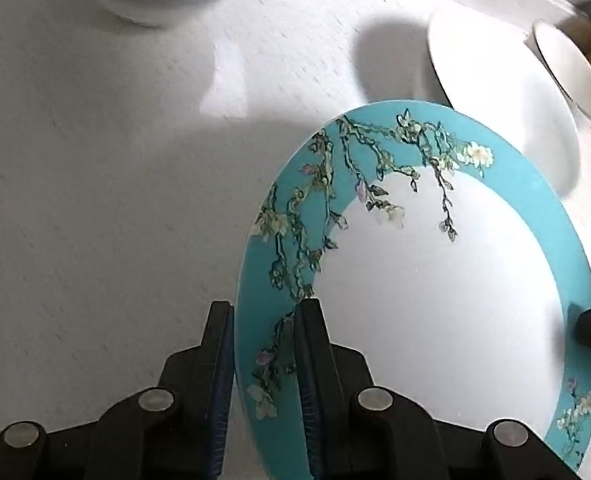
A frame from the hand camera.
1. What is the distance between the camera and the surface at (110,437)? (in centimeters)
6.3 centimeters.
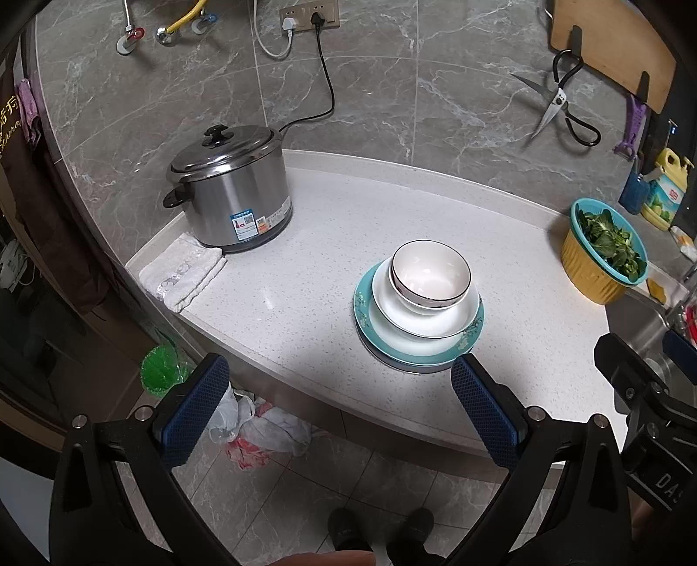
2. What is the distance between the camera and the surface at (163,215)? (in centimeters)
53.8 centimeters.
